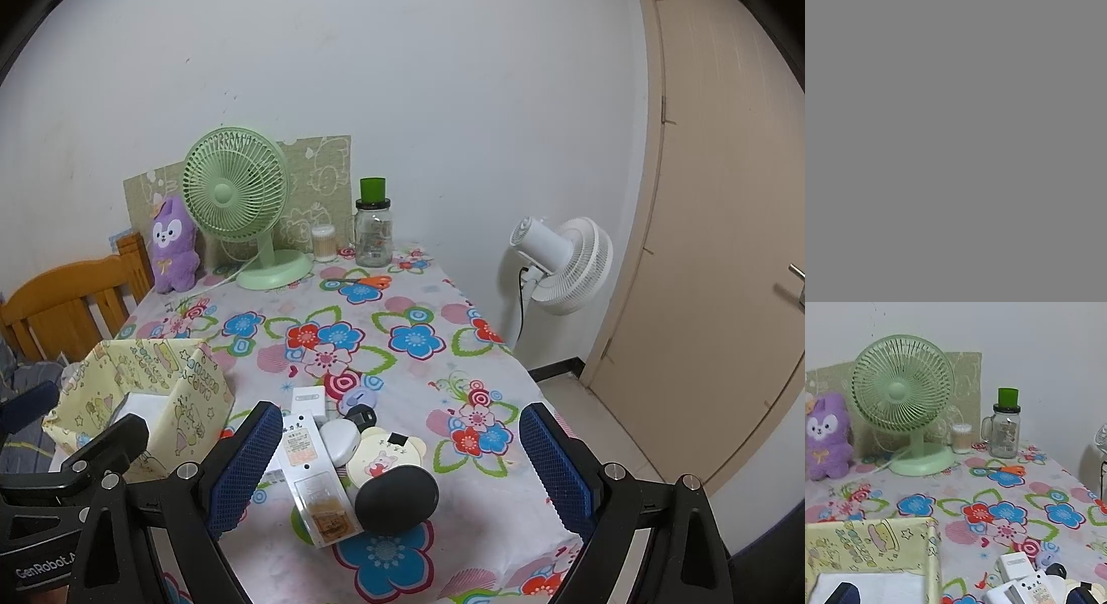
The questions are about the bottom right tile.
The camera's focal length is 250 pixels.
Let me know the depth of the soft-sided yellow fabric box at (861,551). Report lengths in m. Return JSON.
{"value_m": 0.286}

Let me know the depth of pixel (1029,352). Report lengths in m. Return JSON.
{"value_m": 0.713}

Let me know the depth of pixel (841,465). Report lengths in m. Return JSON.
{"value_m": 0.591}

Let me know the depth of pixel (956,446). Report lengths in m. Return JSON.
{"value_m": 0.703}

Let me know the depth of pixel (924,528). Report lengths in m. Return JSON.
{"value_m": 0.280}

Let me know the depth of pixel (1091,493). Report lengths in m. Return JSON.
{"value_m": 0.504}

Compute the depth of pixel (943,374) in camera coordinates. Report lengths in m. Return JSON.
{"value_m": 0.476}

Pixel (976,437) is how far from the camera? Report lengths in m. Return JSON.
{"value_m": 0.778}

